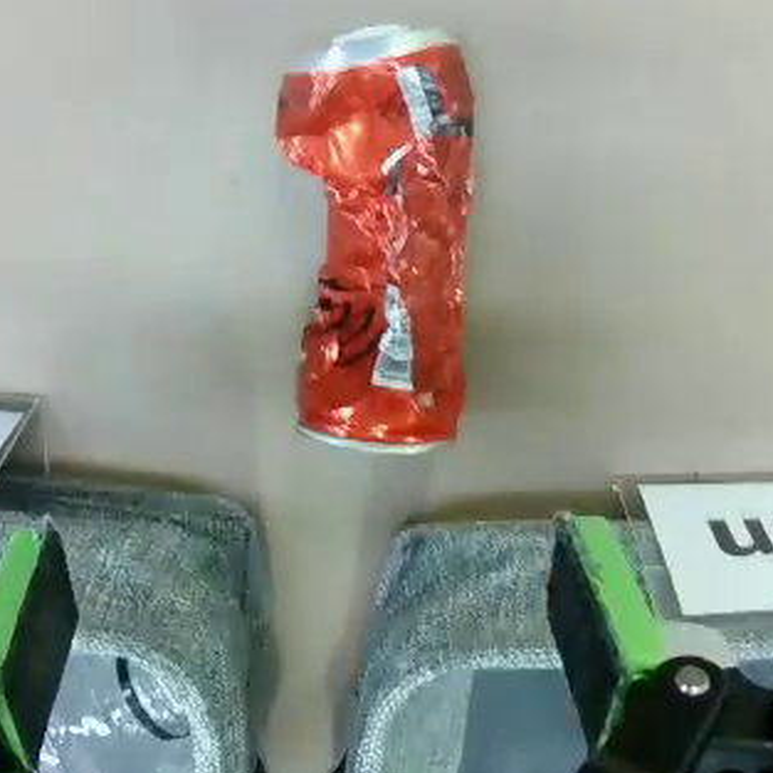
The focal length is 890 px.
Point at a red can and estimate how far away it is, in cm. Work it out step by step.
Position in the image: (379, 109)
Edge pixels: (375, 28), (375, 448)
Apparent size = 448 - 28 = 420 px
Physical size ~ 12.2 cm
Distance from the camera = focal length * physical size / apparent size = 890 * 12.2 / 420 = 25.9 cm
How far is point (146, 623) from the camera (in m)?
0.238
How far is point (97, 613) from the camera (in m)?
0.237
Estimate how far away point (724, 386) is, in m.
0.289
